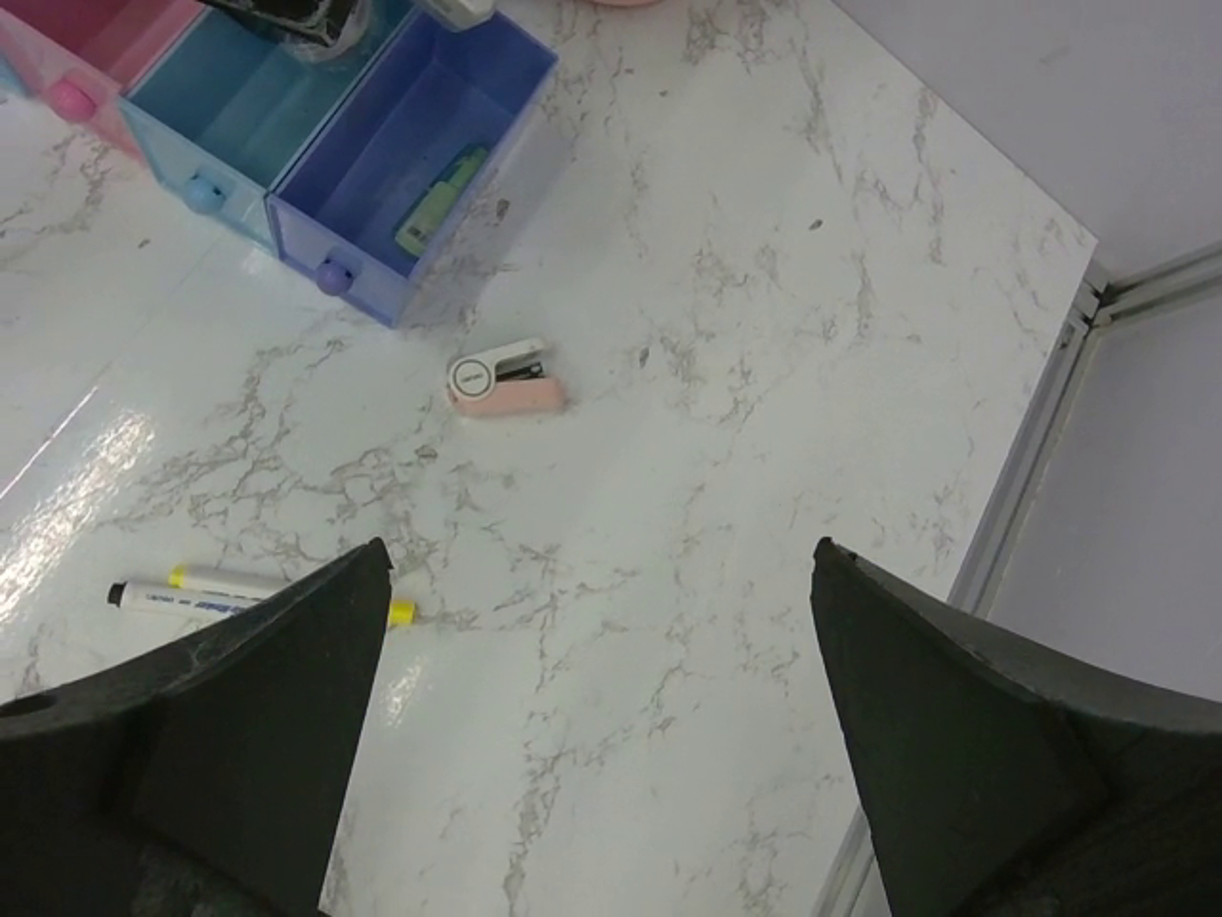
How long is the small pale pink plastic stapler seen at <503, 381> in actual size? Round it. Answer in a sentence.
The actual length of the small pale pink plastic stapler seen at <503, 381> is close to 6 cm.
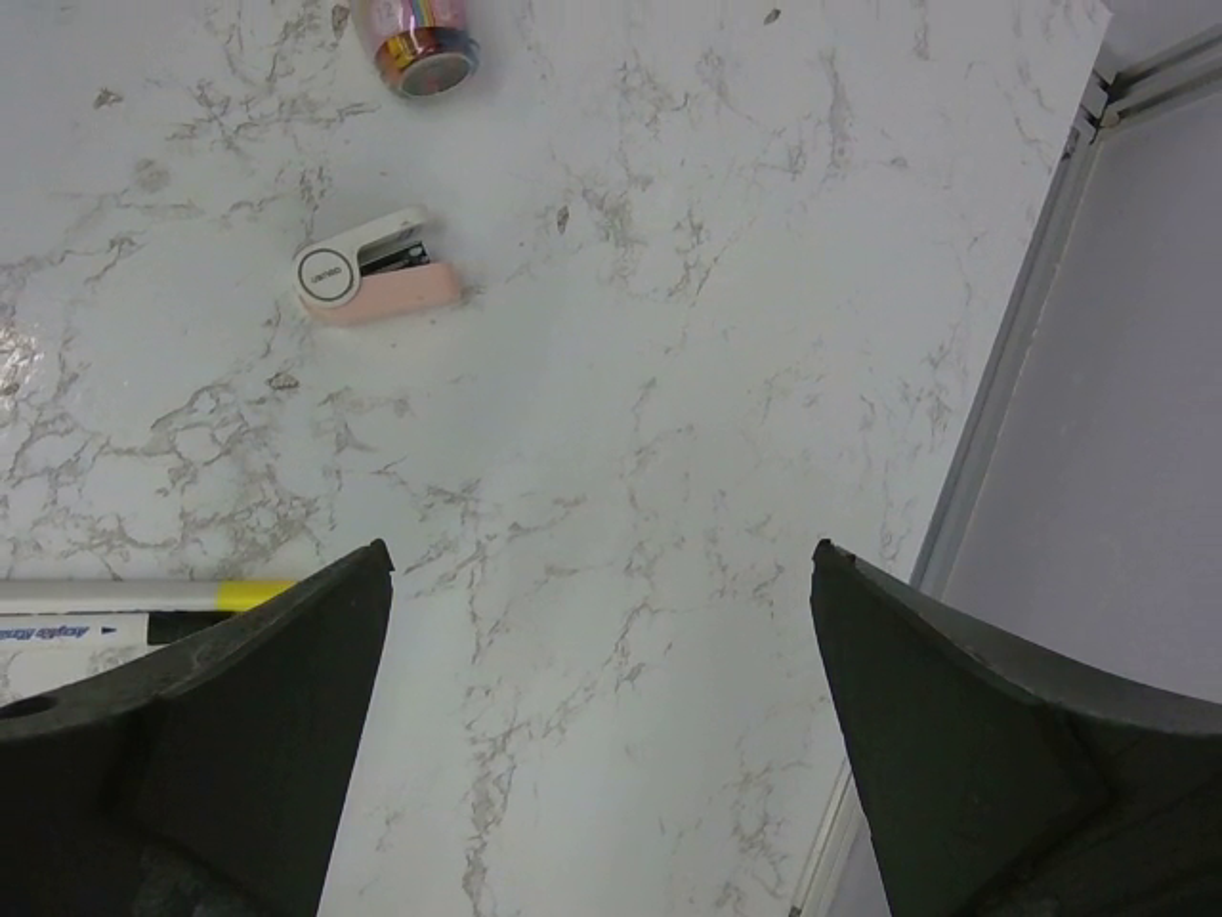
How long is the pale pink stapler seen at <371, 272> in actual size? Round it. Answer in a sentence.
The actual length of the pale pink stapler seen at <371, 272> is close to 6 cm.
